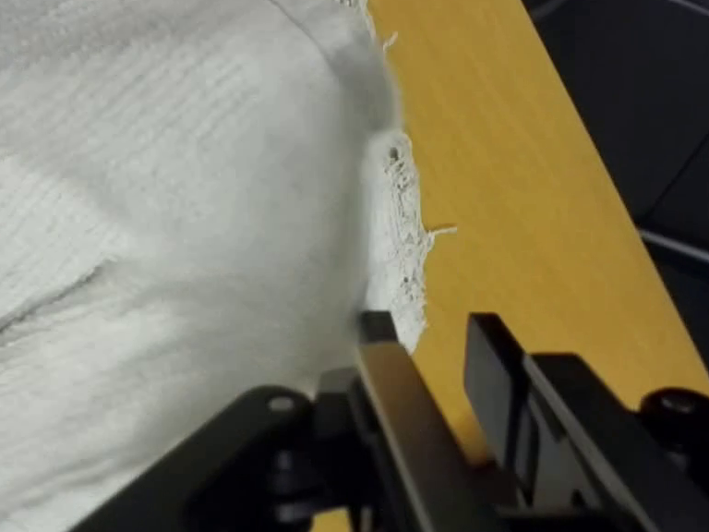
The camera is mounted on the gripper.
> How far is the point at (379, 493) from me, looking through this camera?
0.099 meters
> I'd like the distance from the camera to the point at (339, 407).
0.125 meters
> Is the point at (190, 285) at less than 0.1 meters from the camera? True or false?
False
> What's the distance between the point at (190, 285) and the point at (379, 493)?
0.196 meters
